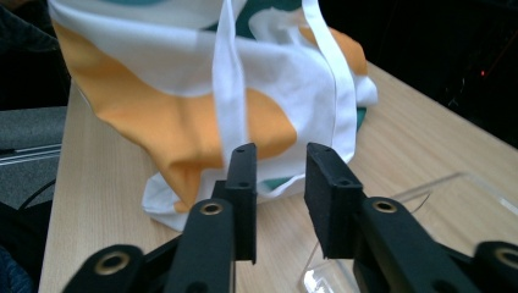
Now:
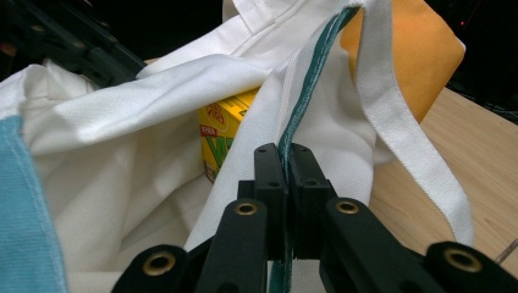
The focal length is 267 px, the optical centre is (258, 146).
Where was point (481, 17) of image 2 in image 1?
[502, 69]
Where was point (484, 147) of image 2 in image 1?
[469, 151]
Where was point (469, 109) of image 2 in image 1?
[463, 125]
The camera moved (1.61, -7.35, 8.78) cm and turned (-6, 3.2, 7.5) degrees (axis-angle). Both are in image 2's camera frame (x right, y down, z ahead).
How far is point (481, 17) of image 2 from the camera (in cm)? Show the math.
Same point in image 1: (502, 69)
Lens distortion: small
Corrected for the turn = (502, 69) rotated by (6, -3.2, -7.5) degrees = (472, 12)
Parallax in x = 472 - 481 = -9 px, too small to triangulate
Depth ≈ 150.3 cm
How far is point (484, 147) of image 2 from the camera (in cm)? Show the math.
Same point in image 1: (469, 151)
Lens distortion: small
Corrected for the turn = (469, 151) rotated by (6, -3.2, -7.5) degrees = (445, 98)
Parallax in y = 98 - 147 = -49 px
Pixels from centre = 98 - 146 = -48 px
Depth = (focal length · move down - pixels from centre · move ahead) / parallax = (267 · (-7.35) - (-48) · 8.78) / (-49) = (-1962.45 - (-421.44)) / (-49) = -1541.01 / (-49) = 31.4 cm
